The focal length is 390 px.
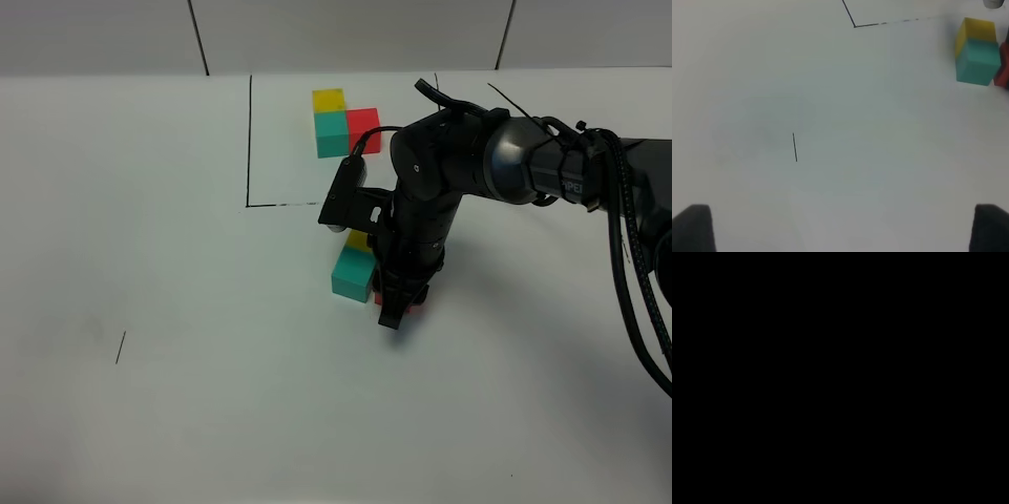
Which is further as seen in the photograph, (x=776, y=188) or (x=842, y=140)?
(x=842, y=140)

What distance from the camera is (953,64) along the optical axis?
511mm

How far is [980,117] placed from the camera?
0.464 meters

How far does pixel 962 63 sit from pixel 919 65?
0.052 meters

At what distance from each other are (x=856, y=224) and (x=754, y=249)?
9.6 centimetres

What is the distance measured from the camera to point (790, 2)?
0.555 meters

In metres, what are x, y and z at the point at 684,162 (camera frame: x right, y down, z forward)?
(-0.158, 0.036, 0.396)

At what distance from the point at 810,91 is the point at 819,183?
0.397 feet

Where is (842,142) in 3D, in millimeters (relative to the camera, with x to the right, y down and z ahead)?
(1, 18, 426)

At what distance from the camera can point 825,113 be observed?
447mm

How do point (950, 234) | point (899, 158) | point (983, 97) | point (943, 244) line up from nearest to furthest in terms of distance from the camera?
1. point (950, 234)
2. point (943, 244)
3. point (899, 158)
4. point (983, 97)

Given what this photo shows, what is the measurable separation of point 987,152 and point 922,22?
217 millimetres

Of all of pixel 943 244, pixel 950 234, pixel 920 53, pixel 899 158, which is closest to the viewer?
pixel 950 234

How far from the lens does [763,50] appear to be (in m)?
0.496

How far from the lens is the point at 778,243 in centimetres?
35.7

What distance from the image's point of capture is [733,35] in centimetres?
50.8

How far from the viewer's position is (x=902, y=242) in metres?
0.368

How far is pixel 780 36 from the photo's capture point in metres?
0.513

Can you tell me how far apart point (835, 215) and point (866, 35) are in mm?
263

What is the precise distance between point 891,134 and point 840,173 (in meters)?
0.078

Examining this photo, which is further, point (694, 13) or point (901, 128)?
point (694, 13)

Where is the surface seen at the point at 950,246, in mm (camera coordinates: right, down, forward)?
(33, 36, 118)
